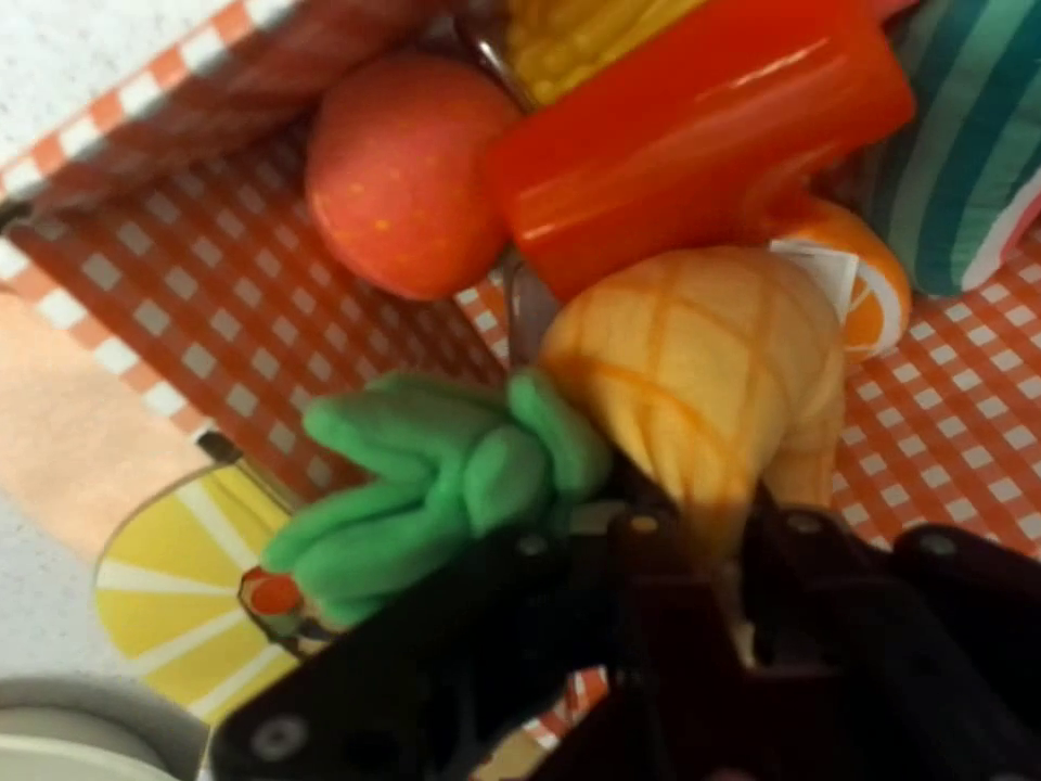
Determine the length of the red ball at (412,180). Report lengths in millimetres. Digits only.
51
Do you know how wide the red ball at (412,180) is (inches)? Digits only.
1.4
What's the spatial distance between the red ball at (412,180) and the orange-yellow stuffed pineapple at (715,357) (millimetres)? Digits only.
72
